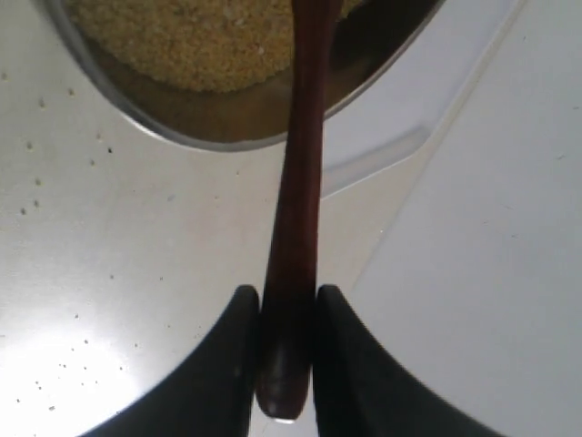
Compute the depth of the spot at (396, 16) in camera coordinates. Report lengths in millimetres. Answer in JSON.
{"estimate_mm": 158}
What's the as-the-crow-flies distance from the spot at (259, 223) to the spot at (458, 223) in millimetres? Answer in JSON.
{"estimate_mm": 301}
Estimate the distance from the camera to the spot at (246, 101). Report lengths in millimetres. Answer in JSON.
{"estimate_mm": 147}
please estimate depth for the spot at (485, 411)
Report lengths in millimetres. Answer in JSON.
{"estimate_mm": 608}
